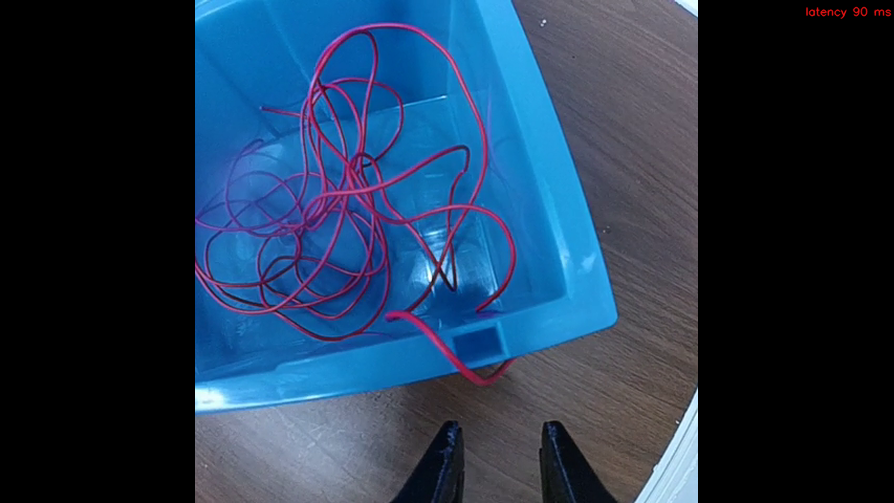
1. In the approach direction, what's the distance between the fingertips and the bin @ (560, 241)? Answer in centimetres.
1.9cm
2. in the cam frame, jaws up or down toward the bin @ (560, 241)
up
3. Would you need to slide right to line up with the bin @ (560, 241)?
yep
